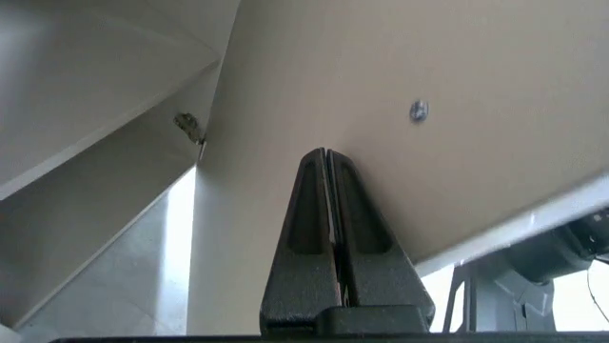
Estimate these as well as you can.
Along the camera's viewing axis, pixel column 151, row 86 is 0.39 m out.
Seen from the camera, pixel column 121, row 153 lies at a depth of 0.62 m.
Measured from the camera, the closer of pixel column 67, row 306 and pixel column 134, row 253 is pixel column 67, row 306.
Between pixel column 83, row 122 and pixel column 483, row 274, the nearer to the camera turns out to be pixel column 83, row 122.
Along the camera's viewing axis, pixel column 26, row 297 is 0.45 m out.
